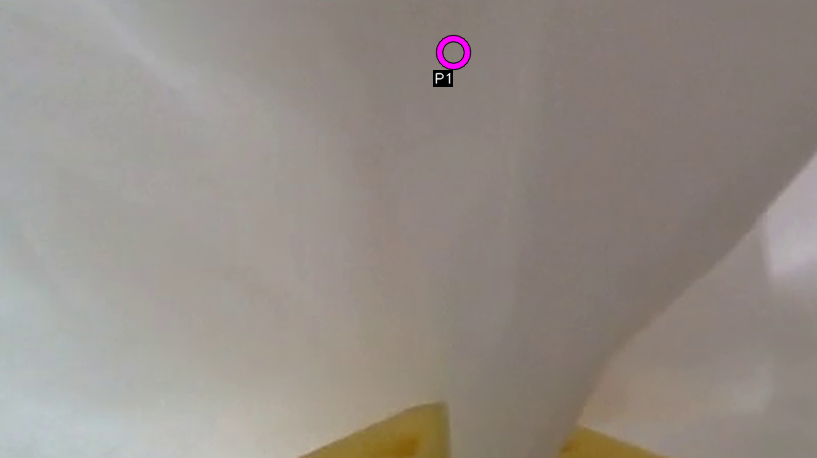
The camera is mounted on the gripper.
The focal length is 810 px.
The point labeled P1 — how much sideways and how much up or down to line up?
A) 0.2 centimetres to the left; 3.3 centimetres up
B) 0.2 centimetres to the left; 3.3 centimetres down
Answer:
A
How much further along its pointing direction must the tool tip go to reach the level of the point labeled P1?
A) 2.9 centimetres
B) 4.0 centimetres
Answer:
B
